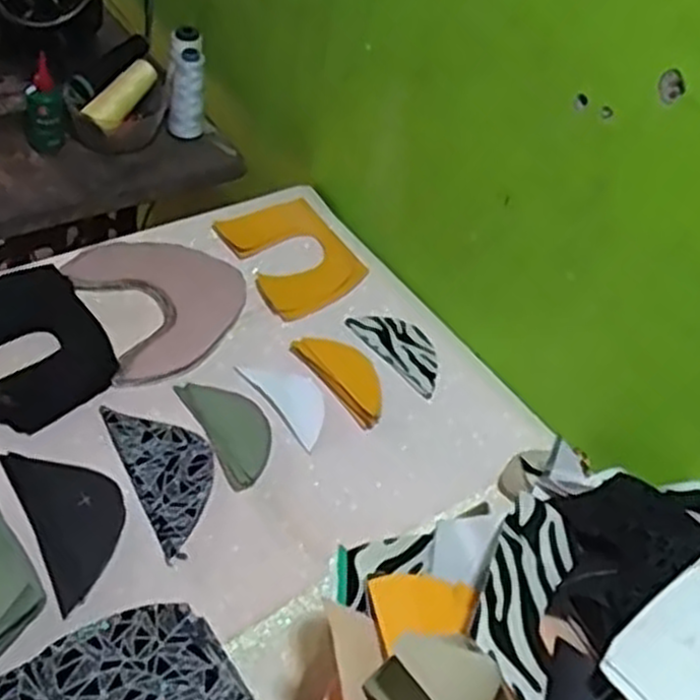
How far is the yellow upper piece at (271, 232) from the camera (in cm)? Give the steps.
Opposite edges: (260, 208), (329, 305)
Actual span ≈ 13.0 cm
Span in the image = √((329 - 260)² + (305 - 208)²) = 119 px
Focal length ≈ 820 px
Distance = focal length × actual span / span in the image = 820 × 13.0 / 119 = 89.6 cm
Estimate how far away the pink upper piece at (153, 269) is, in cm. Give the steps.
Opposite edges: (61, 272), (240, 272)
Actual span ≈ 17.9 cm
Span in the image = 240 - 61 = 179 px
Distance = focal length × actual span / span in the image = 820 × 17.9 / 179 = 82.0 cm
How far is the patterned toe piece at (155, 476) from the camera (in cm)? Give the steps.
Opposite edges: (106, 407), (175, 559)
Actual span ≈ 13.9 cm
Span in the image = √((175 - 106)² + (559 - 407)²) = 167 px
Distance = focal length × actual span / span in the image = 820 × 13.9 / 167 = 68.3 cm
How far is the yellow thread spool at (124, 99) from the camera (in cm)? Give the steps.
Opposite edges: (93, 123), (156, 67)
Actual span ≈ 10.2 cm
Span in the image = √((156 - 93)² + (123 - 67)²) = 84 px
Distance = focal length × actual span / span in the image = 820 × 10.2 / 84 = 99.6 cm
